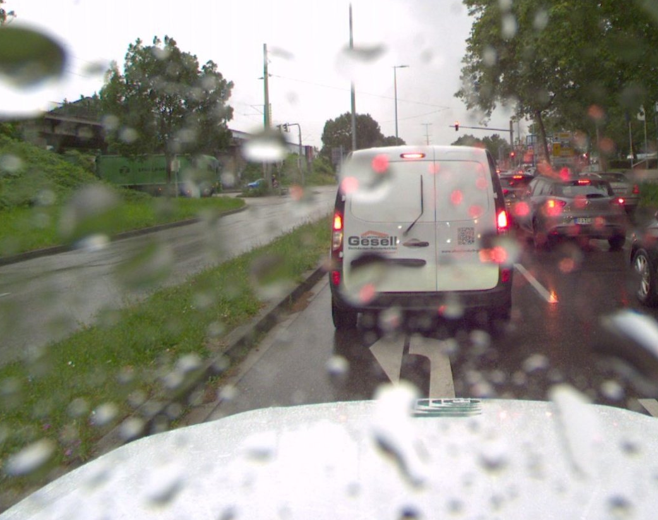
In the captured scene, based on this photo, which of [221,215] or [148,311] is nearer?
[148,311]

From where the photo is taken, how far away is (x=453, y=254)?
18.1 ft

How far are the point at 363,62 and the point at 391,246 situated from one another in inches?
66.5

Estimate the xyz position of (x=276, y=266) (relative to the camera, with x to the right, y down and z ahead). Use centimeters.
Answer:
(-59, 5, 811)

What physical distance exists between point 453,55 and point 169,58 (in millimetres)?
29670

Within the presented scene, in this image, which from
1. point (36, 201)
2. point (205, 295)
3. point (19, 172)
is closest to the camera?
point (205, 295)

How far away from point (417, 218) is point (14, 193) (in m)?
26.3

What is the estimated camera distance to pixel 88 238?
18974mm

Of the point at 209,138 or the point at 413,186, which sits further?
the point at 209,138

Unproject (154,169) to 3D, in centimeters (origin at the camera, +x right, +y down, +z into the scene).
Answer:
(-1402, -770, 5337)

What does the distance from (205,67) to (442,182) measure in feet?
101

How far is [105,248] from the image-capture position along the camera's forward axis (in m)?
20.0

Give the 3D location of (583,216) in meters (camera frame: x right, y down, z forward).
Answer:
(4.76, -0.76, 10.75)

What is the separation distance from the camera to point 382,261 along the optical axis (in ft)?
18.5

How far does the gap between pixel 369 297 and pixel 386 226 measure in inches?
25.4

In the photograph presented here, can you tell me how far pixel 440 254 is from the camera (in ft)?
18.2

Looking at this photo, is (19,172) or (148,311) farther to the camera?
(19,172)

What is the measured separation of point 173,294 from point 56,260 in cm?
1135

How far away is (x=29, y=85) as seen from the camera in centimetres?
2076

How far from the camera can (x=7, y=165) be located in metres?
32.2

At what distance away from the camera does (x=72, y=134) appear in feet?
169

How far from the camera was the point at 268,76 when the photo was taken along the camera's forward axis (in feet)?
173

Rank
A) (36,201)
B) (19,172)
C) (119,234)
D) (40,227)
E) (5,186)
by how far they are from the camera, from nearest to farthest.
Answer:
(119,234) < (40,227) < (36,201) < (5,186) < (19,172)
